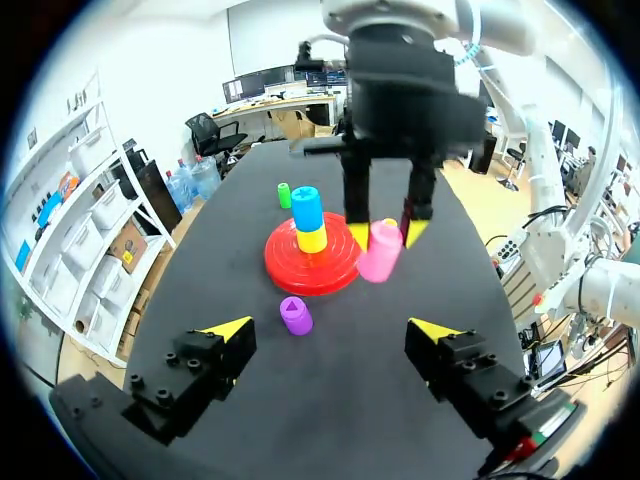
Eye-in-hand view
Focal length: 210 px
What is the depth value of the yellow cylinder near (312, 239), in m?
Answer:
Roughly 0.317 m from the viewpoint.
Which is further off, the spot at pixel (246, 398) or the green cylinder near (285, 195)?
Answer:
The green cylinder near (285, 195), I'd say.
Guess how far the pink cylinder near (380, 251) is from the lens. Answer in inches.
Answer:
Its depth is about 7.8 in.
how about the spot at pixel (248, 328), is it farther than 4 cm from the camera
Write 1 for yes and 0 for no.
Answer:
1
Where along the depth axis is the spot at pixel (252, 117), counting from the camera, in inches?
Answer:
It's 93.9 in away.
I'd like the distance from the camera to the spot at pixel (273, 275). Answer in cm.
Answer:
Maybe 31.9 cm.
